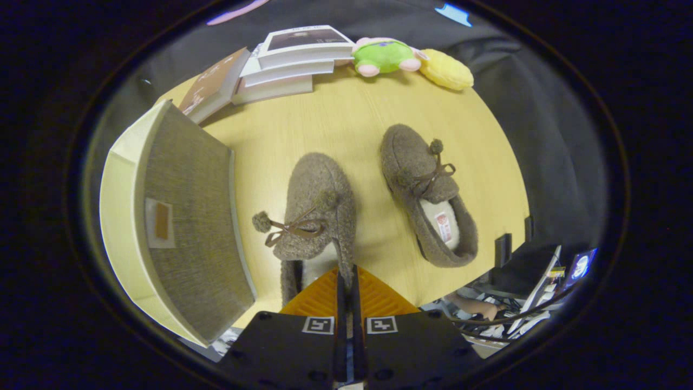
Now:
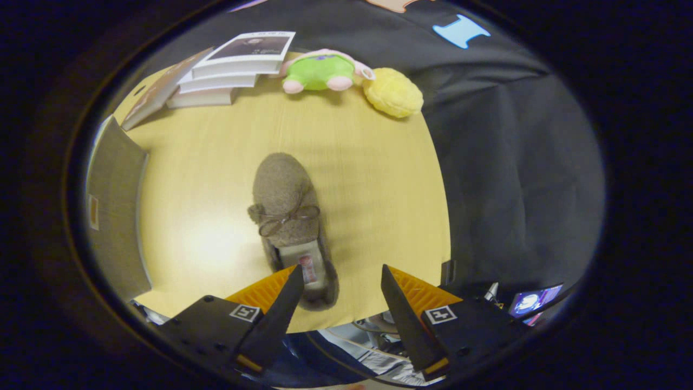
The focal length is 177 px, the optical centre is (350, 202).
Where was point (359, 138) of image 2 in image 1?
[440, 111]
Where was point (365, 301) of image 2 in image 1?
[479, 259]
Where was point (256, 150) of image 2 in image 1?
[363, 128]
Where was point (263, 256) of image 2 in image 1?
[400, 225]
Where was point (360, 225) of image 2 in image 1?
[468, 186]
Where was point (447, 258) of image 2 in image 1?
[527, 213]
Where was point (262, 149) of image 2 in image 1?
[368, 128]
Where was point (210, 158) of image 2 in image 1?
[316, 140]
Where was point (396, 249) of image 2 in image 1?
[495, 206]
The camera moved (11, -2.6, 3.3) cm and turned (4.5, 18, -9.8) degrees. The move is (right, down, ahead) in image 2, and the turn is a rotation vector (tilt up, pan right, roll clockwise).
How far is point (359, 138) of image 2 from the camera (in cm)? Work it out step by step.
In image 1: (440, 111)
Lens distortion: too large to triangulate
Depth ≈ 35.6 cm
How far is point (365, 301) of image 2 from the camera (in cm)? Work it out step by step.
In image 1: (479, 259)
Lens distortion: too large to triangulate
Depth ≈ 28.4 cm
